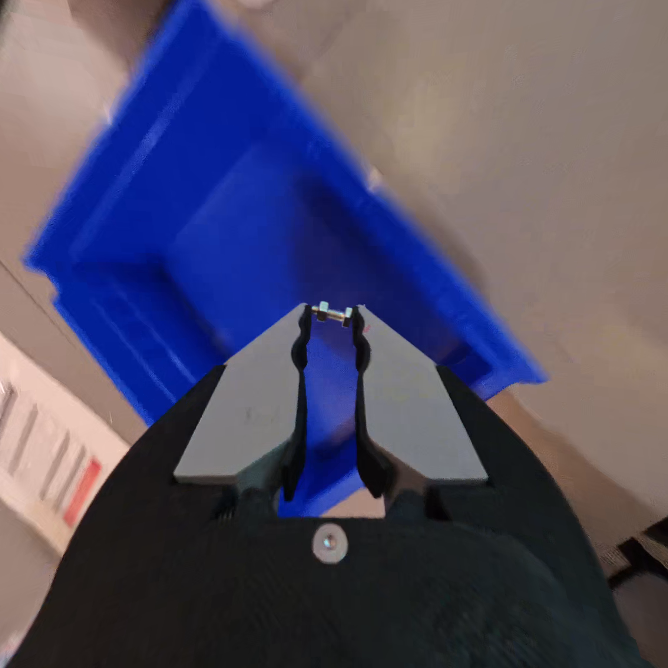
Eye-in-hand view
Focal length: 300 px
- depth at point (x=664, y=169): 20.5 centimetres
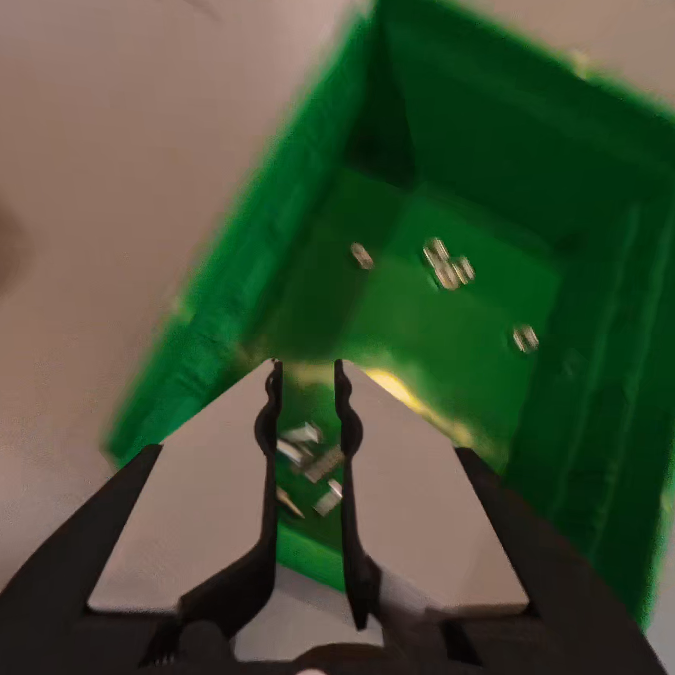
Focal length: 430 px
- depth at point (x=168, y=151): 31.6 centimetres
